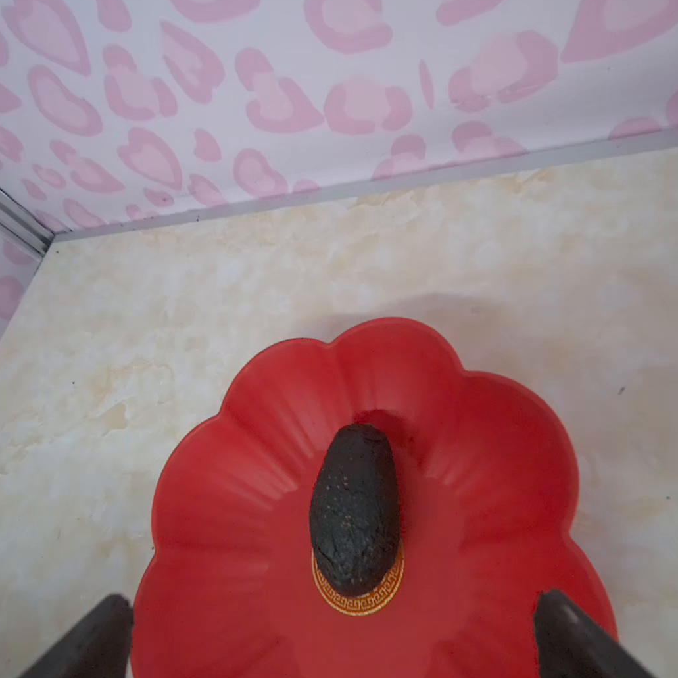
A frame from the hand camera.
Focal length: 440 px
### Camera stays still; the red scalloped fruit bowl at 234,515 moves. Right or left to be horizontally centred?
Right.

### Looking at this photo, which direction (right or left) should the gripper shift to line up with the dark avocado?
Right.

